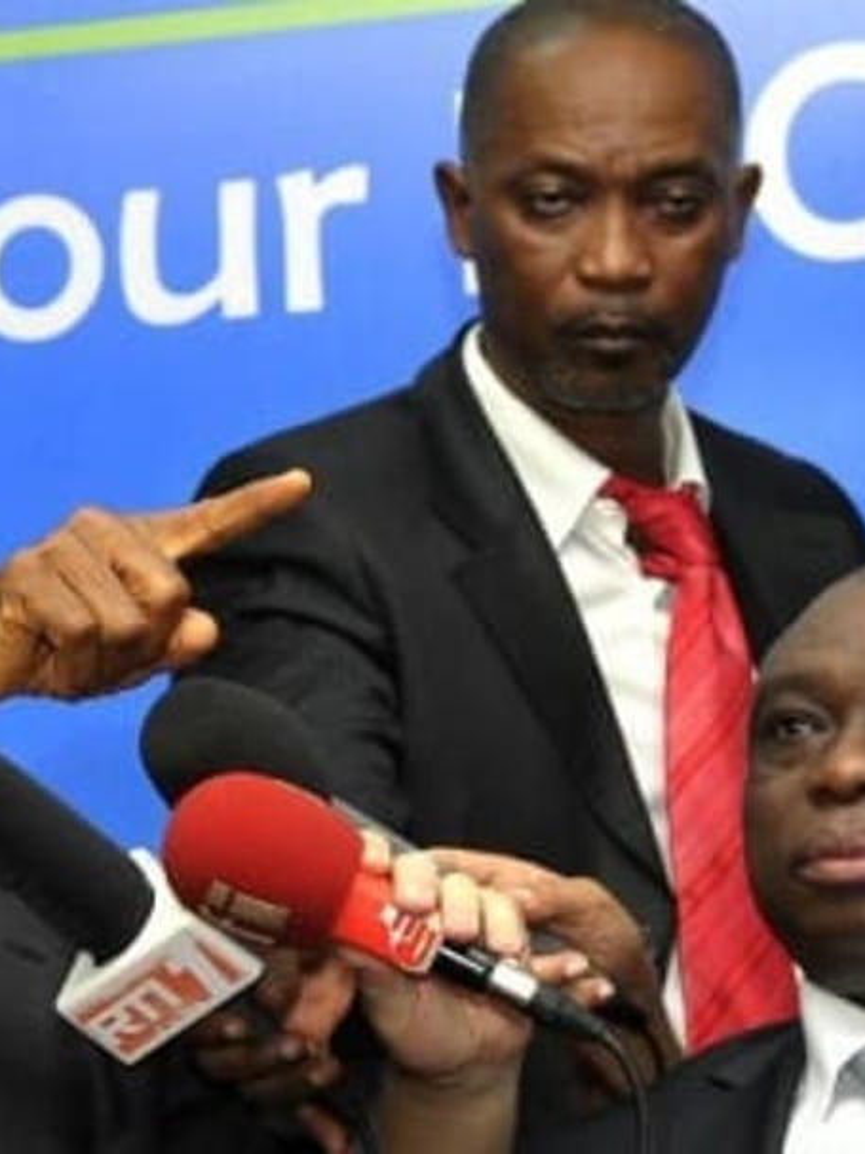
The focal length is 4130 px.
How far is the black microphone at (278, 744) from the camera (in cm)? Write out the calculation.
Edges: (142, 721), (647, 969)
Real size across the view ≈ 34.6 cm
Size in pixels = √((647 − 142)² + (969 − 721)²) = 563 px
Distance = focal length × real size ÷ size in pixels = 4130 × 34.6 ÷ 563 = 253.8 cm
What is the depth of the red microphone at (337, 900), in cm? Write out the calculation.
Edges: (178, 897), (610, 1030)
Real size across the view ≈ 25.7 cm
Size in pixels = √((610 − 178)² + (1030 − 897)²) = 452 px
Distance = focal length × real size ÷ size in pixels = 4130 × 25.7 ÷ 452 = 234.8 cm
